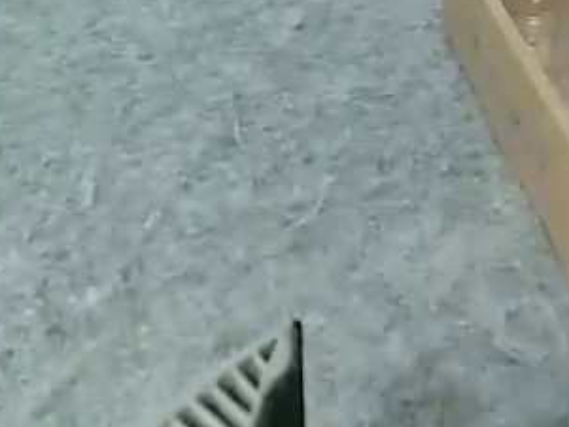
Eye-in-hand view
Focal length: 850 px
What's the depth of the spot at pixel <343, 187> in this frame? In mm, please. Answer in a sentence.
In this image, the depth of the spot at pixel <343, 187> is roughly 282 mm.

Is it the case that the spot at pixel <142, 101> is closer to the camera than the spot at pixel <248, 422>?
no

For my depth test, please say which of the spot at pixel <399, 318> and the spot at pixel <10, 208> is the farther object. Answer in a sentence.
Of the spot at pixel <399, 318> and the spot at pixel <10, 208>, the more remote from the camera is the spot at pixel <10, 208>.

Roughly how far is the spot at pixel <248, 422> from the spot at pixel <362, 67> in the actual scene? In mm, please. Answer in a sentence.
The segment joining the spot at pixel <248, 422> and the spot at pixel <362, 67> has a length of 231 mm.

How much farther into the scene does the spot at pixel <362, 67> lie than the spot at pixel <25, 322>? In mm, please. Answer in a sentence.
Relative to the spot at pixel <25, 322>, the spot at pixel <362, 67> is further back by 49 mm.

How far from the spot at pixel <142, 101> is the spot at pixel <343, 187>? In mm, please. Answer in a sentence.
Measured point to point, the spot at pixel <343, 187> and the spot at pixel <142, 101> are 90 mm apart.

